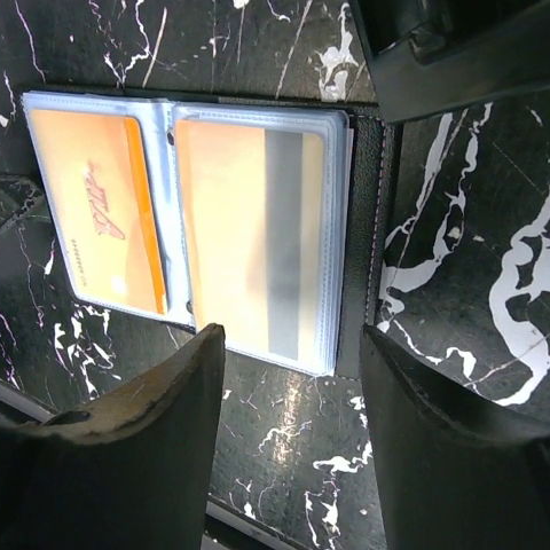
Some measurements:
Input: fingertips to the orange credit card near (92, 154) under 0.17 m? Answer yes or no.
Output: yes
